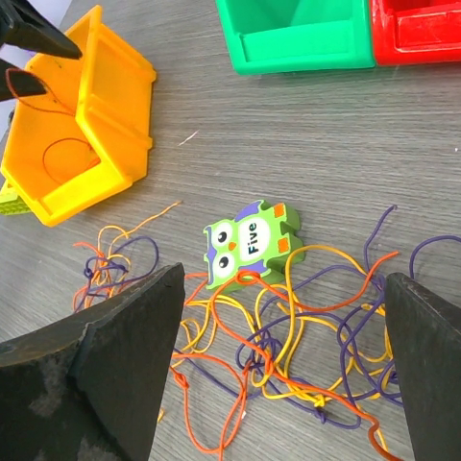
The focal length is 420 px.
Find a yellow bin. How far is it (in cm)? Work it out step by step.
Pixel: (74, 158)
Opposite edges: (8, 182), (151, 65)
Size in the image = √((151 − 8)² + (182 − 65)²) = 185 px
Real size ≈ 17.8 cm
Depth = focal length × real size / size in the image = 420 × 17.8 / 185 = 40.4 cm
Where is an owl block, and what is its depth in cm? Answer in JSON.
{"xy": [253, 240], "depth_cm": 27.3}
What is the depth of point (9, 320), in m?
0.437
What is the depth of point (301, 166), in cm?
29.6
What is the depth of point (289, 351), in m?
0.249
